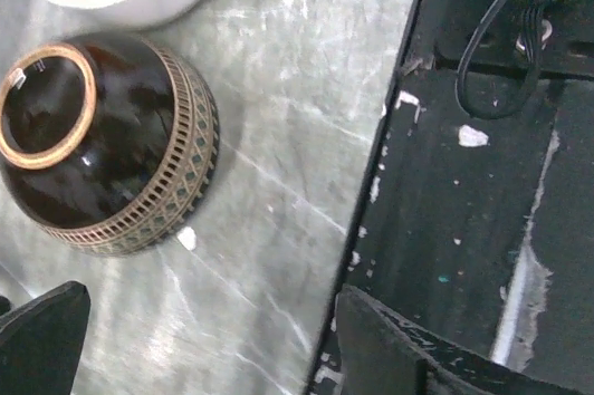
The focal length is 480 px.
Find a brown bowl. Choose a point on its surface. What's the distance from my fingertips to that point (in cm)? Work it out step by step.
Where the fingertips would meet: pixel (210, 291), depth: about 14.9 cm
Brown bowl: pixel (104, 114), depth: about 19.3 cm
Forward = object depth - fingertip depth = 19.3 - 14.9 = 4.4 cm
Right of the fingertips: about -4.4 cm
Down from the fingertips: about -6.6 cm
Straight-line distance = sqrt(forward^2 + right^2 + down^2) = sqrt(4.4^2 + (-4.4)^2 + (-6.6)^2) = 9.1 cm
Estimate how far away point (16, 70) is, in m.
0.207
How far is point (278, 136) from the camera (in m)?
0.226
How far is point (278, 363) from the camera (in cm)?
20.9
